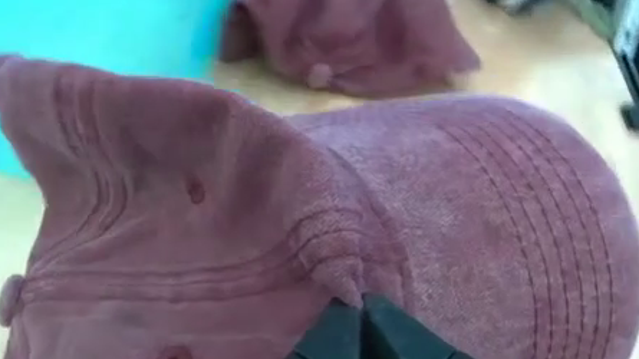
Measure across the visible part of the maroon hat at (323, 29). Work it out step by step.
True size: about 16.3 cm
Edge pixels: (226, 29), (455, 29)
Size in the image = 455 - 226 = 229 px
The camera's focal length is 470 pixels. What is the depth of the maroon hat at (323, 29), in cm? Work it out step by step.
Depth = focal length * true size / size in the image = 470 * 16.3 / 229 = 33.5 cm
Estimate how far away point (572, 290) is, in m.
0.13
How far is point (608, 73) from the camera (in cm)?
41.8
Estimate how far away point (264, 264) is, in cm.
11.9
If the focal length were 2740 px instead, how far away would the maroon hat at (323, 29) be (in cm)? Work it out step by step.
Depth = focal length * true size / size in the image = 2740 * 16.3 / 229 = 195.0 cm
